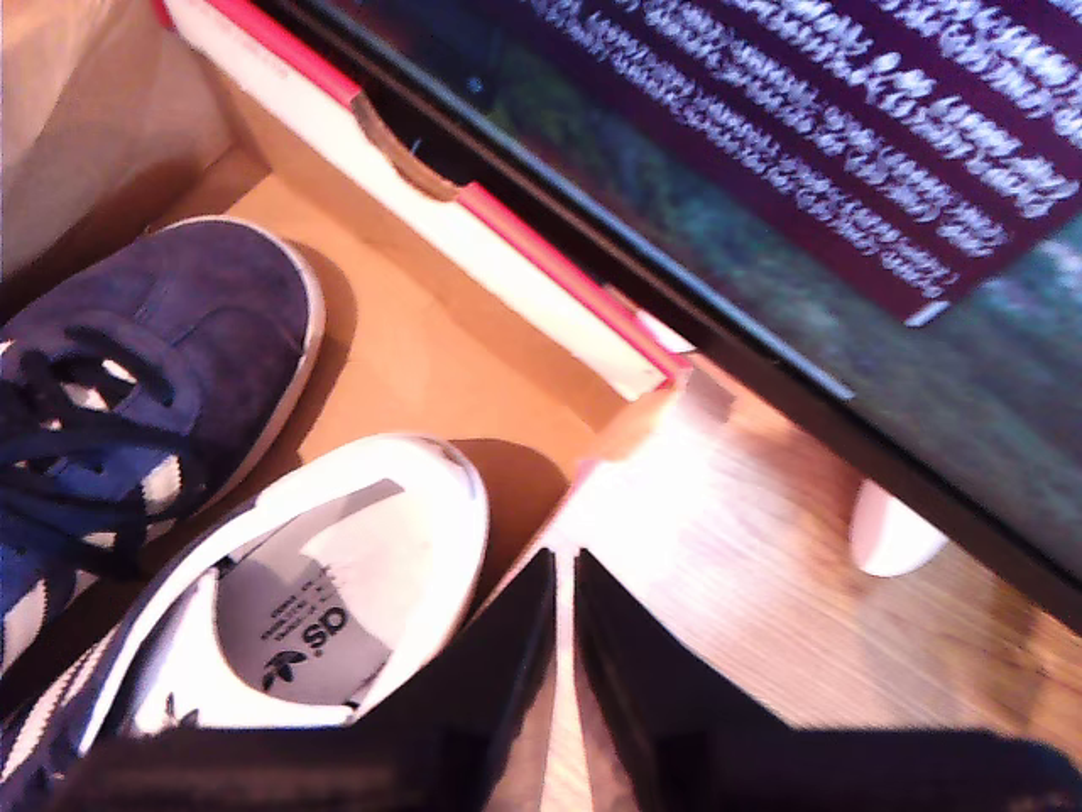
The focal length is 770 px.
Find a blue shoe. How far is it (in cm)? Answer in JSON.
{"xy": [156, 373], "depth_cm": 24.7}
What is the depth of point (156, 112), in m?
0.29
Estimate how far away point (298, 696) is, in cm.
22.6
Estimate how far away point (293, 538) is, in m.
0.24
